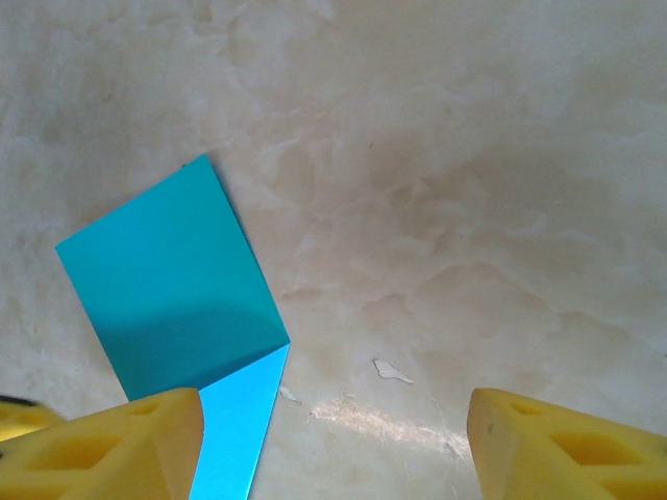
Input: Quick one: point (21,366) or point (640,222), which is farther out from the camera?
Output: point (21,366)
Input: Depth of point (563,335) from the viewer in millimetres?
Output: 128
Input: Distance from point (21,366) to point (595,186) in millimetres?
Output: 394
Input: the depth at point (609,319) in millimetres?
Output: 122
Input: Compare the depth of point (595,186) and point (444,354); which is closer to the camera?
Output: point (595,186)
